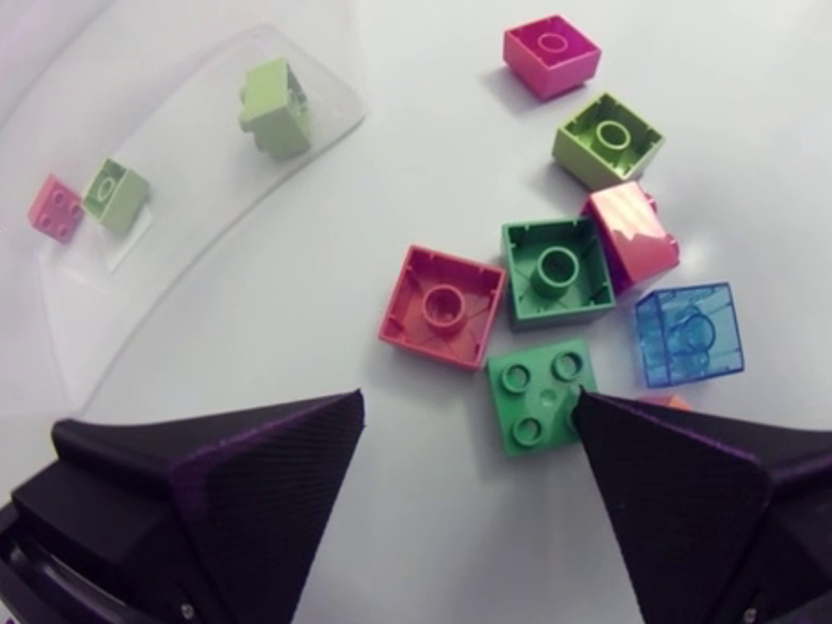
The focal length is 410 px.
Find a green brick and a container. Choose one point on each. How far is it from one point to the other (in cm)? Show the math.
Green brick: pixel (541, 387), depth ≈ 12.0 cm
Container: pixel (181, 165), depth ≈ 16.8 cm
Offset across the image ≈ 19.7 cm
Depth offset = 16.8 - 12.0 = 4.8 cm
Straight-line distance = √(offset across the image² + depth offset²) = √(19.7² + 4.8²) = 20.3 cm
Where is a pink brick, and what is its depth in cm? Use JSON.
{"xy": [445, 306], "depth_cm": 13.1}
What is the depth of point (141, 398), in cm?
13.9
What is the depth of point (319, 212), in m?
0.158
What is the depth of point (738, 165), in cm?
15.9
